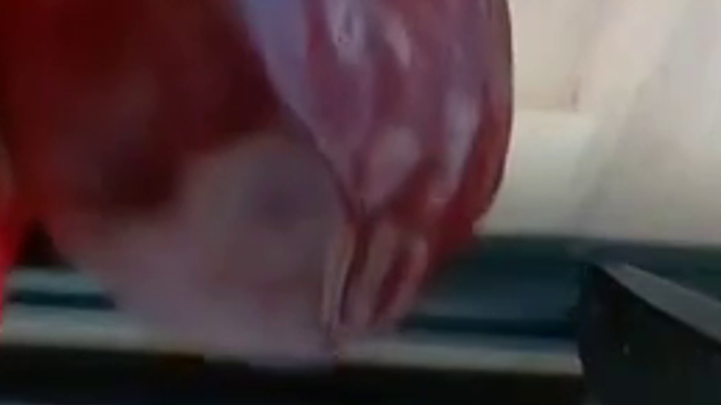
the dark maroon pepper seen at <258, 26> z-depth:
4.2 inches.
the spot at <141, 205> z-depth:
4.8 inches.
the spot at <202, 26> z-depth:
4.2 inches.
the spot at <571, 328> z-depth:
8.9 inches.
